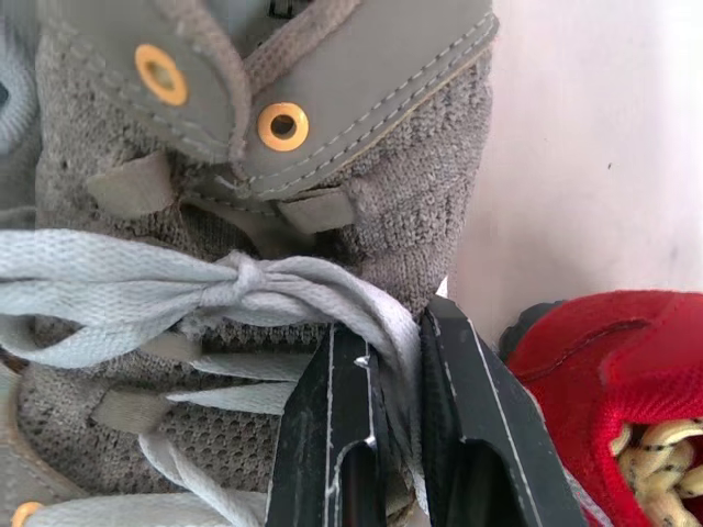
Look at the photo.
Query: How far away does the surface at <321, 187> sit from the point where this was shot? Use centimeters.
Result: about 7.4 cm
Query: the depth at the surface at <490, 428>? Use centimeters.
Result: about 6.0 cm
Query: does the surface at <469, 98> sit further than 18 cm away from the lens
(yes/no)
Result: no
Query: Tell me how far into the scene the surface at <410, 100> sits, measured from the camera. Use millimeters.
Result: about 70 mm
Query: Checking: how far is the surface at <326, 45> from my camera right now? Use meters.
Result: about 0.065 m
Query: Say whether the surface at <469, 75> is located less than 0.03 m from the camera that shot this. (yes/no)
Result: no
